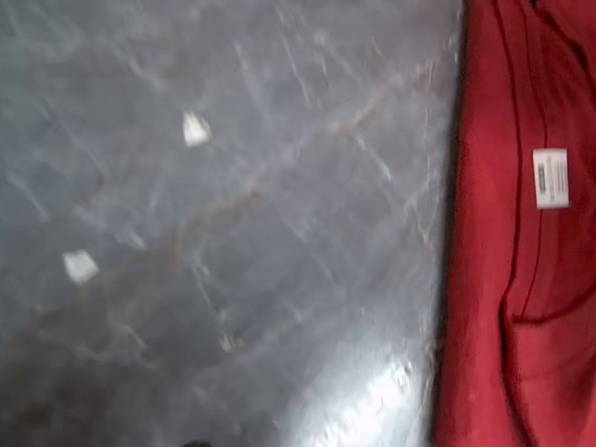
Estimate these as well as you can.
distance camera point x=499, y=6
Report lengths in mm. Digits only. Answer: 203
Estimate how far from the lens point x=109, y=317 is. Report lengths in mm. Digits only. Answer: 136
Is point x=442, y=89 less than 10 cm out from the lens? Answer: no
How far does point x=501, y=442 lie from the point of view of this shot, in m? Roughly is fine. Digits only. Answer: 0.17
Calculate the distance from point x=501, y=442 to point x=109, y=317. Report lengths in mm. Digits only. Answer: 147
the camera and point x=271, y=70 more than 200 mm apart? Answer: no
